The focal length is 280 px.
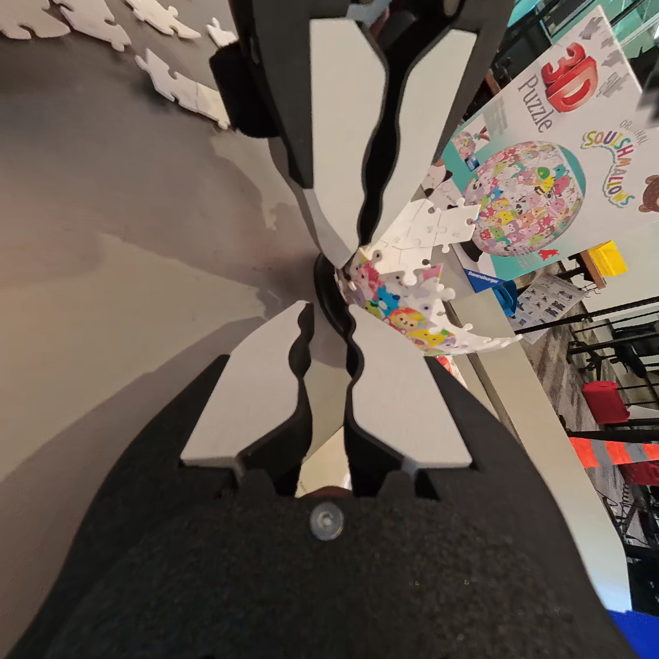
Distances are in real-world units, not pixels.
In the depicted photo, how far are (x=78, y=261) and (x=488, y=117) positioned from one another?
1.307ft

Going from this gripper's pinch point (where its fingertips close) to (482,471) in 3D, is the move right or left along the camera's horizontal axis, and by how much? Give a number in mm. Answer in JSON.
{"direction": "right", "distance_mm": 34}

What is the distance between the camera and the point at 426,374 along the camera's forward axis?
0.087 metres

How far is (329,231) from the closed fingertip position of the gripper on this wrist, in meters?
0.040

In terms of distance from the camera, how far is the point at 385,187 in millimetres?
115

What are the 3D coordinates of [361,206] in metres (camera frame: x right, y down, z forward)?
(0.013, -0.052, 0.116)

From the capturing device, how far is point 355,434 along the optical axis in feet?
0.228

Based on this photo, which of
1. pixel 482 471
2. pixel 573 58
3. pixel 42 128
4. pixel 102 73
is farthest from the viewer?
pixel 573 58

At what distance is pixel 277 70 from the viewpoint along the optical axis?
7.1 cm

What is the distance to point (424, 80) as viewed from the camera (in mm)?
93

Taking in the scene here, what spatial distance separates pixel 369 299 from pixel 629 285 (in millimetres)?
6411

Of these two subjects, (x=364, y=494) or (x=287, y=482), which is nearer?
(x=287, y=482)

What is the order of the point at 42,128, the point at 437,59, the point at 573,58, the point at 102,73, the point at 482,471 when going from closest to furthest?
1. the point at 482,471
2. the point at 437,59
3. the point at 42,128
4. the point at 102,73
5. the point at 573,58

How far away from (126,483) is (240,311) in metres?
0.103

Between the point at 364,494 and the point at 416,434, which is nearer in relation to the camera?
the point at 416,434

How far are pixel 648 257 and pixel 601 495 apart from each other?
3829 millimetres

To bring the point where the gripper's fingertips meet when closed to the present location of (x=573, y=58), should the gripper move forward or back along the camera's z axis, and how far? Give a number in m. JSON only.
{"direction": "forward", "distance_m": 0.111}

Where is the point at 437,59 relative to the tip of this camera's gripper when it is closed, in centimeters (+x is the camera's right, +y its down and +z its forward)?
(3.6, -7.8, -5.3)

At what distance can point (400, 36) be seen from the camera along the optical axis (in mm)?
92

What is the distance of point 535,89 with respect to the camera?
0.276 meters

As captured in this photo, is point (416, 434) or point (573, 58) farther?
point (573, 58)

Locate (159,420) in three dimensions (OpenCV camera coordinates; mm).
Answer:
(-44, 23, 71)

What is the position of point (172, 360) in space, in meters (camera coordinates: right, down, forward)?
(-0.070, 0.014, 0.123)

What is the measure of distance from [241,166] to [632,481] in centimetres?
496.9

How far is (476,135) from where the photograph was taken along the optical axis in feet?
1.049

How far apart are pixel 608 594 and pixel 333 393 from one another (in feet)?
1.527

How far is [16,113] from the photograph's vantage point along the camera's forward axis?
0.379ft
